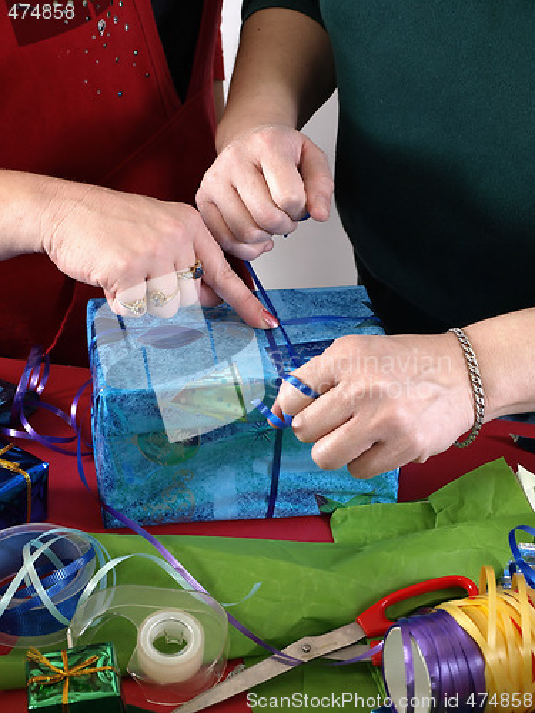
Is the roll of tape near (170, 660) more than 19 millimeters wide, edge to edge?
Yep.
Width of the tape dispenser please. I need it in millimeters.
65 millimeters.
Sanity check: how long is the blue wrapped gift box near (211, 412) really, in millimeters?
205 millimeters.
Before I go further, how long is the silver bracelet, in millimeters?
73 millimeters.
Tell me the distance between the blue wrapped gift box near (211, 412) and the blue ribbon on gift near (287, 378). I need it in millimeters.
61 millimeters.
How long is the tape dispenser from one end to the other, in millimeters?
95 millimeters.
